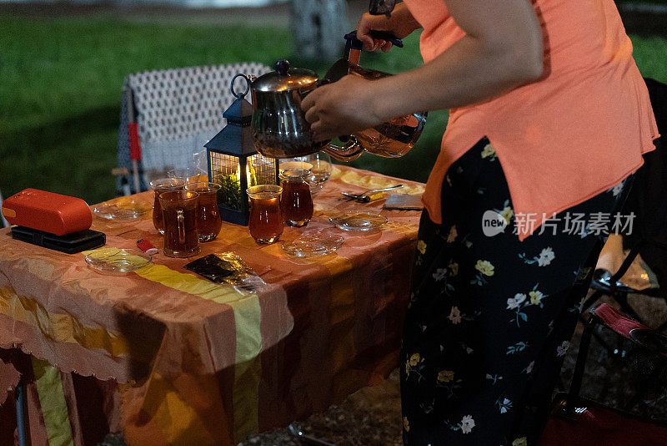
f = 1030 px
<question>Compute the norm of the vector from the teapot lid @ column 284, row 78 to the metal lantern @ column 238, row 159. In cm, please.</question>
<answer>28.2 cm</answer>
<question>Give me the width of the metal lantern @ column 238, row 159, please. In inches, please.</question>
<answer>4.5 in</answer>
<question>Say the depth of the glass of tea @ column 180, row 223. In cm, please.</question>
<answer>156.0 cm</answer>
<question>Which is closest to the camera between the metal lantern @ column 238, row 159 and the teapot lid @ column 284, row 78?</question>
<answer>The teapot lid</answer>
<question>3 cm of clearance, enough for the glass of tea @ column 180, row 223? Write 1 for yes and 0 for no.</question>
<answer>0</answer>
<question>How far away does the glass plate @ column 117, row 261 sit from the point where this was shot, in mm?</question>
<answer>1548 mm</answer>
